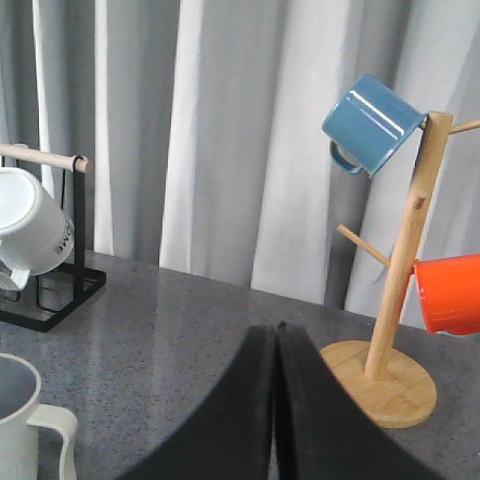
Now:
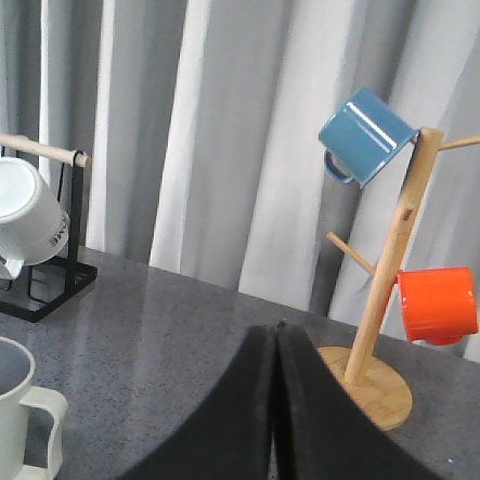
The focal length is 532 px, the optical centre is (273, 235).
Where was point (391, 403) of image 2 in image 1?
[415, 397]
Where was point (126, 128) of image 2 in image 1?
[126, 129]
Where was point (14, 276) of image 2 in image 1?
[21, 287]
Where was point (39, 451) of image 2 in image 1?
[53, 468]
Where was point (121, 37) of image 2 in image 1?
[116, 36]
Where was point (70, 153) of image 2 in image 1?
[70, 159]
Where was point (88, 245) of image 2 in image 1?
[96, 249]
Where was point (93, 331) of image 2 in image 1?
[105, 338]
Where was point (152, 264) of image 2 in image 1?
[162, 266]
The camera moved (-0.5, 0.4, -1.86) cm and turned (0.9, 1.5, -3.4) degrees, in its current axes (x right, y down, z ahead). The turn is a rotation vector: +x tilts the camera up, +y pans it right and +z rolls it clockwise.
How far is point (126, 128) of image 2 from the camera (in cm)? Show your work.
In image 1: (126, 129)
Lens distortion: small
Corrected for the turn = (126, 129) rotated by (-0.9, -1.5, 3.4) degrees = (118, 128)
Shift in x = 118 - 126 = -8 px, too small to triangulate
Depth by eye ~ 73.4 cm
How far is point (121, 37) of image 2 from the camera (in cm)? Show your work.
In image 1: (116, 36)
Lens distortion: small
Corrected for the turn = (116, 36) rotated by (-0.9, -1.5, 3.4) degrees = (114, 35)
Shift in x = 114 - 121 = -7 px, too small to triangulate
Depth by eye ~ 68.6 cm
